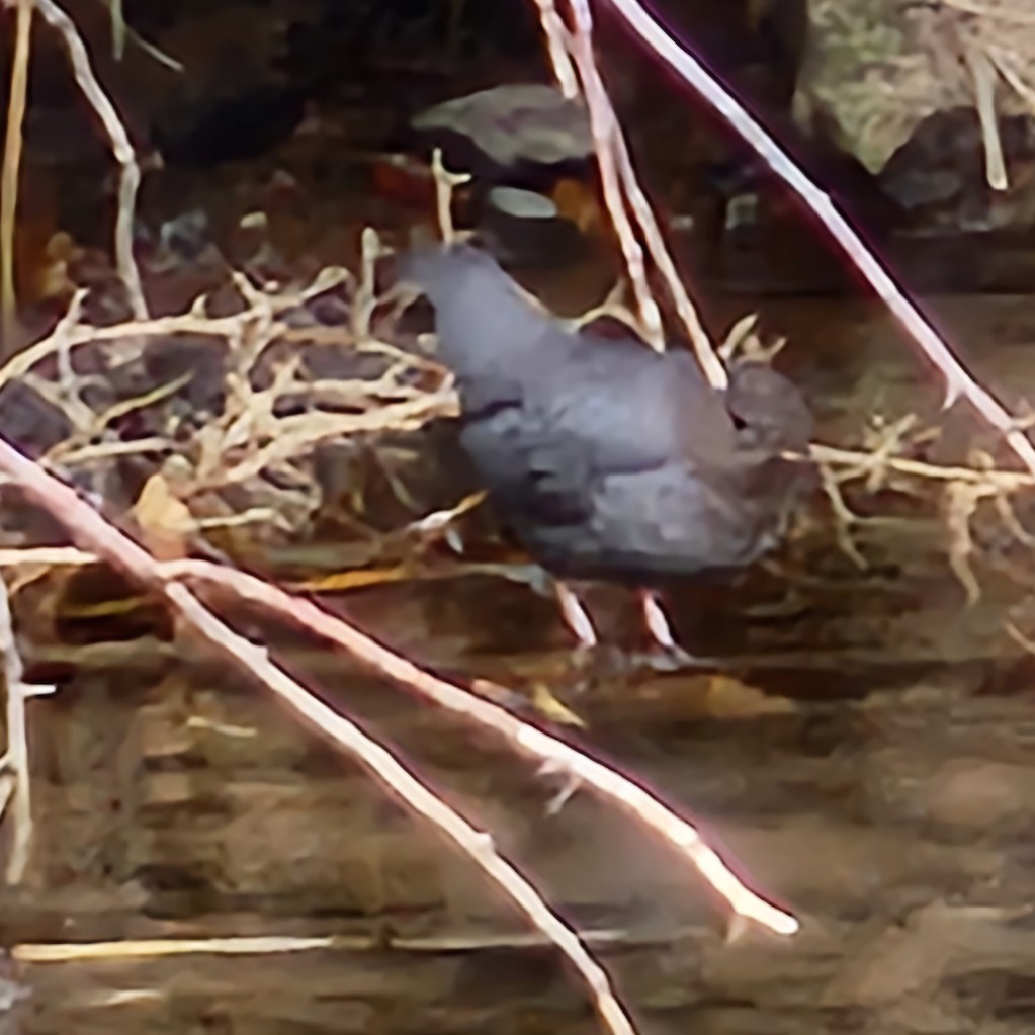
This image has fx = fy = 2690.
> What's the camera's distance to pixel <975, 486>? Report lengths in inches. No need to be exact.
approx. 33 in
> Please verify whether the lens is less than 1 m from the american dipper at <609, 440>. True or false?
true
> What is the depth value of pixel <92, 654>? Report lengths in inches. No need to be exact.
approx. 33 in
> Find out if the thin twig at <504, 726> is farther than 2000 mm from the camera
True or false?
false
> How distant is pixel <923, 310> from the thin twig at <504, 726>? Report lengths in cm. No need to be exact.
approx. 18 cm
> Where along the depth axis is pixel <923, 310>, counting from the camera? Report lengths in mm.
approx. 830 mm
